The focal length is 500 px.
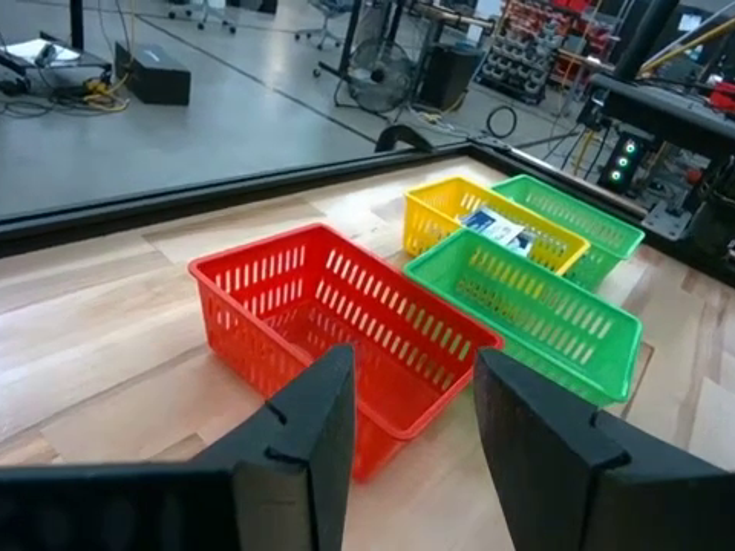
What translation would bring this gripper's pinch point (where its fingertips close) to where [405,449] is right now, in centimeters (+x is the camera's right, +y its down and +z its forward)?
(1.0, 8.3, 18.3)

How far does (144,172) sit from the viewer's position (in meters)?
2.180

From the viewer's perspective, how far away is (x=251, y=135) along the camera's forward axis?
2.811 metres

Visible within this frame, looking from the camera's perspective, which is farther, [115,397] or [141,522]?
[115,397]

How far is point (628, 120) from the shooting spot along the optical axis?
100.3 cm

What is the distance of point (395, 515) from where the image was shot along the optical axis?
0.256 m

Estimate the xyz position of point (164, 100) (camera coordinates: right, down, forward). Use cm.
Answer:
(-126.4, -109.3, 310.5)

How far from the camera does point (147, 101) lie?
3067 mm

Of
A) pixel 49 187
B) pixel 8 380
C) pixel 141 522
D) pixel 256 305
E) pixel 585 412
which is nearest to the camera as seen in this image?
pixel 141 522

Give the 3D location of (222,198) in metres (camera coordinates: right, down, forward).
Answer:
(-0.137, -0.073, 0.473)

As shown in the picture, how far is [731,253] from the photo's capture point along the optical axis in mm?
656

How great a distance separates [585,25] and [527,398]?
155.45 inches

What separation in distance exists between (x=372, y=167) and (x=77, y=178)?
1.829m

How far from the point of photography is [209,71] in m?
3.530

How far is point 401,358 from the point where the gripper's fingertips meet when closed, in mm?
242

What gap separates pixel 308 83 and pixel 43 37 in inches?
67.87

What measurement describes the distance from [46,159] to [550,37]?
10.440 ft

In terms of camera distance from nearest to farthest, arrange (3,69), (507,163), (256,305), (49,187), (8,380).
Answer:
(8,380)
(256,305)
(507,163)
(49,187)
(3,69)

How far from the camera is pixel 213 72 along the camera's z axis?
3517 mm

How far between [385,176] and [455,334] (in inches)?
14.75

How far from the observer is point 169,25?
4261 mm

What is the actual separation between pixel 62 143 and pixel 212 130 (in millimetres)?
741

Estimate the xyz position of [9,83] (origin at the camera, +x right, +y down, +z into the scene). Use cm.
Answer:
(-193.1, -103.8, 269.0)

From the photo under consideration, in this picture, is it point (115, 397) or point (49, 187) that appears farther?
point (49, 187)

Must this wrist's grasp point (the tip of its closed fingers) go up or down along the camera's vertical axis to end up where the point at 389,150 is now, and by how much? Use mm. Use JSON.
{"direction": "up", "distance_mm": 207}

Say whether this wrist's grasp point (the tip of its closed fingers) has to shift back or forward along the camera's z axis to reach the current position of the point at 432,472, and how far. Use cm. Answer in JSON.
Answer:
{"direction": "forward", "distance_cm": 17.5}
